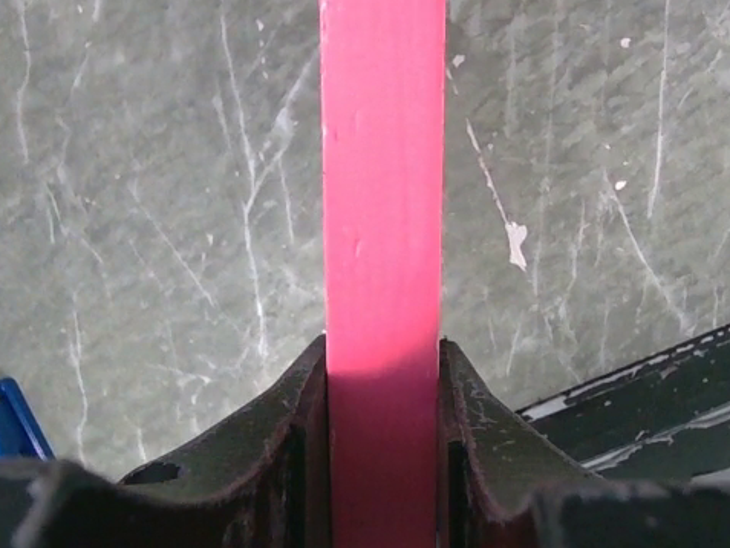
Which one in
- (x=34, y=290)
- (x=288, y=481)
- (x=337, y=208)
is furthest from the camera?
(x=34, y=290)

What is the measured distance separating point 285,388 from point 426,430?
0.087ft

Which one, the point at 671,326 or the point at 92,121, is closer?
the point at 92,121

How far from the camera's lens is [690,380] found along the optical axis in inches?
19.28

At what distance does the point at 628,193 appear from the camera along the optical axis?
1.484ft

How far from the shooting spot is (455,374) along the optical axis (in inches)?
4.54

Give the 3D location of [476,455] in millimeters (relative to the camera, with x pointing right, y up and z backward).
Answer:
(14, -23, -81)

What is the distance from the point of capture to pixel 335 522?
122 millimetres

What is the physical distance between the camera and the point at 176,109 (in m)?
0.441

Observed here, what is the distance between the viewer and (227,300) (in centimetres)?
47.6

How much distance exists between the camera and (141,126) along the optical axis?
1.456 ft

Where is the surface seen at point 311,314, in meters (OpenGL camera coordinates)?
(-0.037, -0.029, -0.479)

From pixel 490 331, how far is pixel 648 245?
130 millimetres

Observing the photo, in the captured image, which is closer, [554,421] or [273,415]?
[273,415]

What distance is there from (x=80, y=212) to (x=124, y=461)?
0.191 m

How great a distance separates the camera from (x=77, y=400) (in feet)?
1.636

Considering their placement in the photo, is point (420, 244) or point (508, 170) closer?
point (420, 244)

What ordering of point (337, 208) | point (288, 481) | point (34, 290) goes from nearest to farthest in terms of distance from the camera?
point (288, 481)
point (337, 208)
point (34, 290)

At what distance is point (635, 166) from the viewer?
0.447m

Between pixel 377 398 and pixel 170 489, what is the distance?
0.171ft

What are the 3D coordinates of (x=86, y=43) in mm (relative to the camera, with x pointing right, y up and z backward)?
(-175, 146, -431)

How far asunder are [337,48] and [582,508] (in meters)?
0.085

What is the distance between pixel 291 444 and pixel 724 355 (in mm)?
490
